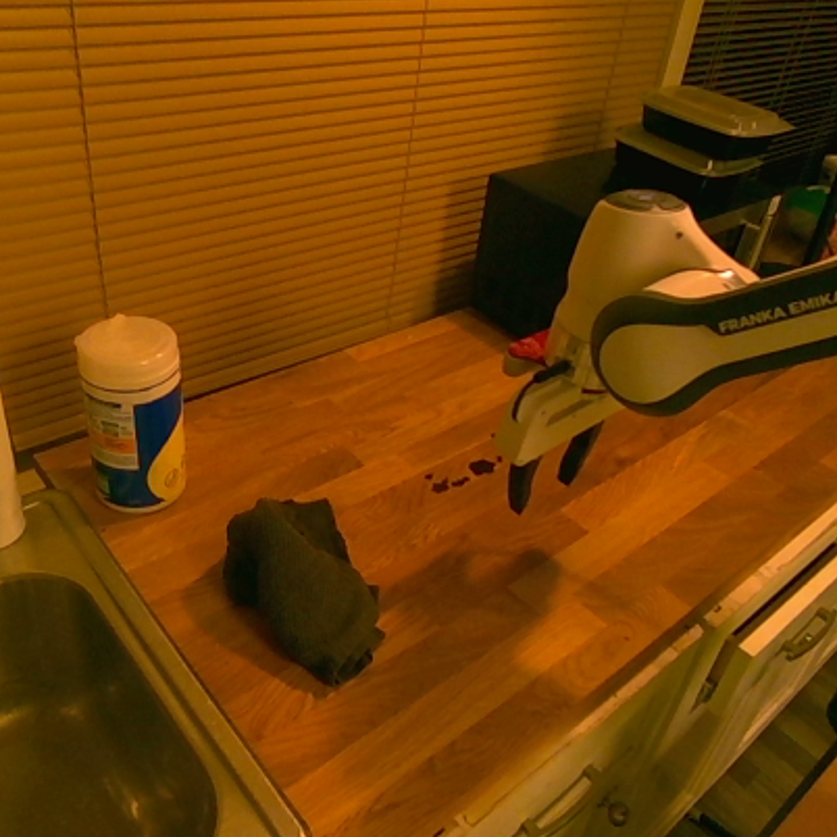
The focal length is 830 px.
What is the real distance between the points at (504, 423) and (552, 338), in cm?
9.5
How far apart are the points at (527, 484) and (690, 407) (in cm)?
25.0
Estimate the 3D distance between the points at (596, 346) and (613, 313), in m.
0.03
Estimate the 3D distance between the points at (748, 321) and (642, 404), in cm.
10.3
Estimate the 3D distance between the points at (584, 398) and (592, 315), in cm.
10.1
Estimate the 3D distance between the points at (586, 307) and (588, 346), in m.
0.04
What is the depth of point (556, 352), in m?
0.79
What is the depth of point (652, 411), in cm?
64.6
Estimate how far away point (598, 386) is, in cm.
77.8
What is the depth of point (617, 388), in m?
0.65
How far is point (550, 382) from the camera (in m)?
0.78
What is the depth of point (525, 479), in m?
0.85
